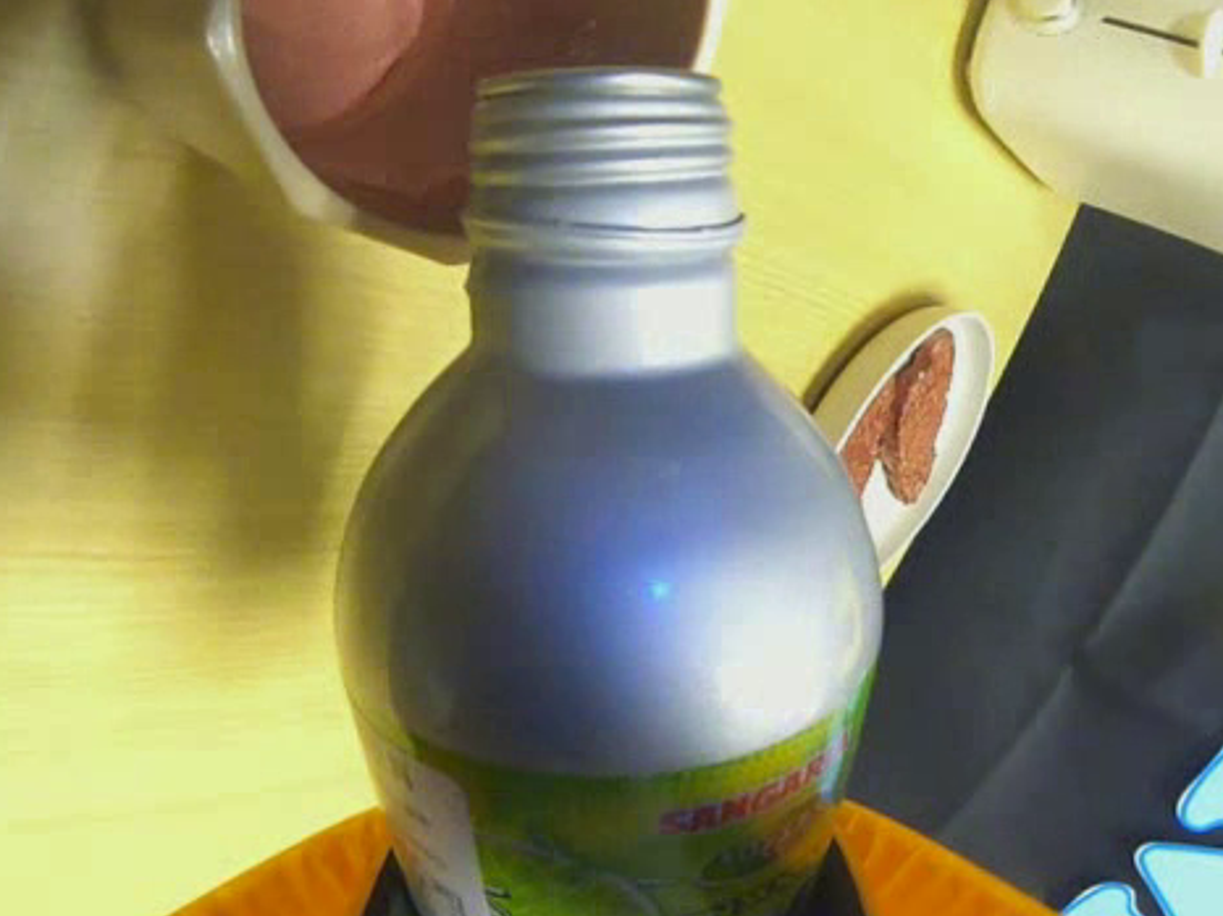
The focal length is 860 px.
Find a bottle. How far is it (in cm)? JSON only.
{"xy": [612, 610], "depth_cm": 7.7}
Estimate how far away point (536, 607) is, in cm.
7.7
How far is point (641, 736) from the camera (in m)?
0.08
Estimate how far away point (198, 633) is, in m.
0.26
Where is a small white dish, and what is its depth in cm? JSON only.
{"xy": [893, 518], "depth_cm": 53.0}
